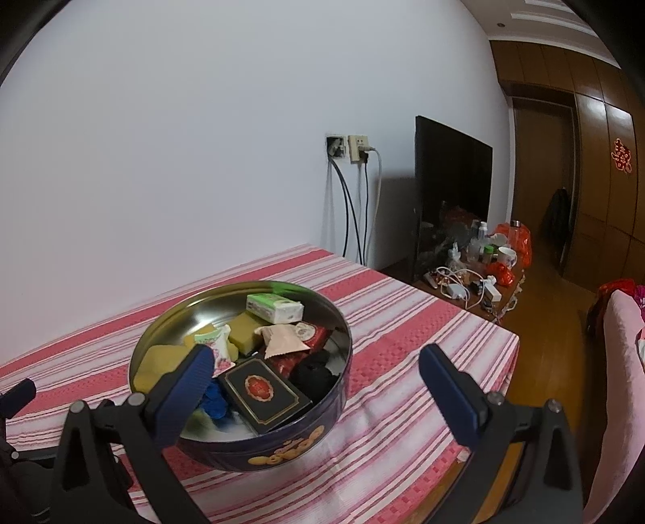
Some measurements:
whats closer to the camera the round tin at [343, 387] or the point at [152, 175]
The round tin at [343, 387], it seems.

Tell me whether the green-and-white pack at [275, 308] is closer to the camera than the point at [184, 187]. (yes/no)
yes

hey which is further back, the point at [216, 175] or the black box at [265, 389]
The point at [216, 175], I'd say.

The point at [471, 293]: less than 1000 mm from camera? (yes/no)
yes

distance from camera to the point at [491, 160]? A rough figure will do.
The point at [491, 160] sits about 103 cm away.

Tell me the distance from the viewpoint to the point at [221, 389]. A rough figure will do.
It's roughly 23 cm from the lens.

